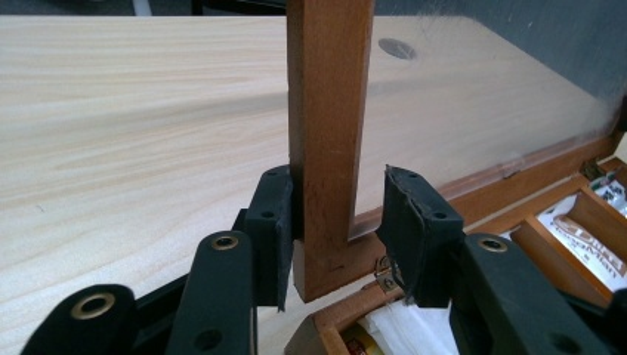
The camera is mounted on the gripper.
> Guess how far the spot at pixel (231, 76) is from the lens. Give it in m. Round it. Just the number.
0.27
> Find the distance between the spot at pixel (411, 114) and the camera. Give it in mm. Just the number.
100
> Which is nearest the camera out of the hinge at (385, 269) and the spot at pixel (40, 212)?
hinge at (385, 269)
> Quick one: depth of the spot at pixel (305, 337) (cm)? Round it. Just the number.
12
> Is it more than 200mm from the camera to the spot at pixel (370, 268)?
no
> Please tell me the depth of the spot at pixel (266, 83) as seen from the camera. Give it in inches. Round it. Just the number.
11
